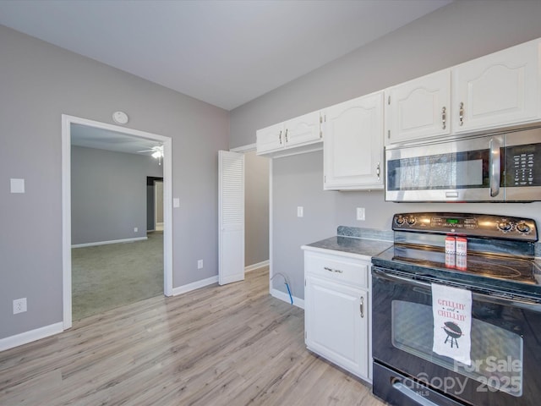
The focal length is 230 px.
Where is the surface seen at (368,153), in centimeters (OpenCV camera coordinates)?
(79, -40, 188)

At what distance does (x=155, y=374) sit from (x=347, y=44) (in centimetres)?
334

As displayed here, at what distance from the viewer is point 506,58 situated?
132cm

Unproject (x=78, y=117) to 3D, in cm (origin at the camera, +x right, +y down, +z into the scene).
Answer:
(-200, -88, 242)

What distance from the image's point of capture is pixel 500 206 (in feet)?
5.20

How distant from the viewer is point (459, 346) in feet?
4.00

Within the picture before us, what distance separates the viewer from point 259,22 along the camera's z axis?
2.01 m

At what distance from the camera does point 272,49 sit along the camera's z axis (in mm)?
2352

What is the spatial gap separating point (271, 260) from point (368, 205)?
5.09 ft

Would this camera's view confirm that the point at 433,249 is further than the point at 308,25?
No

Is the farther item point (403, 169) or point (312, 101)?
point (312, 101)

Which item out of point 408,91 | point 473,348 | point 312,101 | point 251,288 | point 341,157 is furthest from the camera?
point 251,288

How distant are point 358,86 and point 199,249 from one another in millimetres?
2955

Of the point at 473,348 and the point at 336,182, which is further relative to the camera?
the point at 336,182

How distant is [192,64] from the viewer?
2.62m

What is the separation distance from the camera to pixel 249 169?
432 cm

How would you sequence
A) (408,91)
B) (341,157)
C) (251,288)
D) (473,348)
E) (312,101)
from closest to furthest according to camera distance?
(473,348)
(408,91)
(341,157)
(312,101)
(251,288)

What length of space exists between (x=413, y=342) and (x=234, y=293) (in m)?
2.38

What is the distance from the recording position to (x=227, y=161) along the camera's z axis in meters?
3.63

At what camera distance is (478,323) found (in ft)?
3.88

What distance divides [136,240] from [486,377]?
8.09 meters

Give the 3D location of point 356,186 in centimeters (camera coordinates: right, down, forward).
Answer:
(72, -14, 195)

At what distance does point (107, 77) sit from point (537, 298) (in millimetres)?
3882
